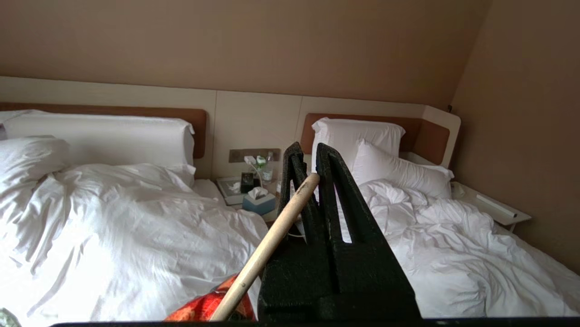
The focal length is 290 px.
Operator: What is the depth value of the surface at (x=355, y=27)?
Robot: 1.81 m.
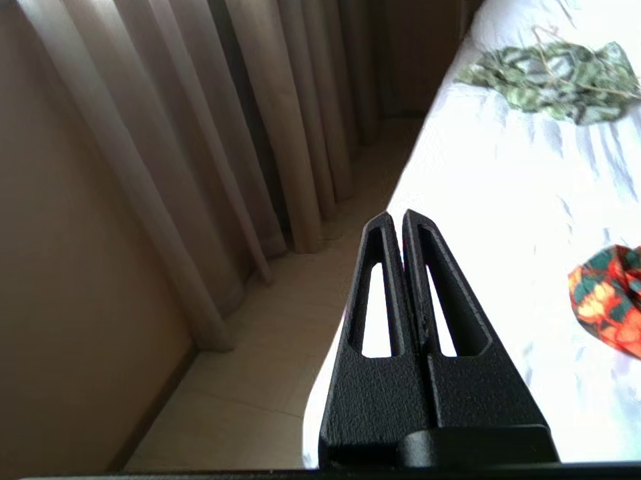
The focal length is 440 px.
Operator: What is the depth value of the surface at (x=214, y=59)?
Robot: 1.09 m.
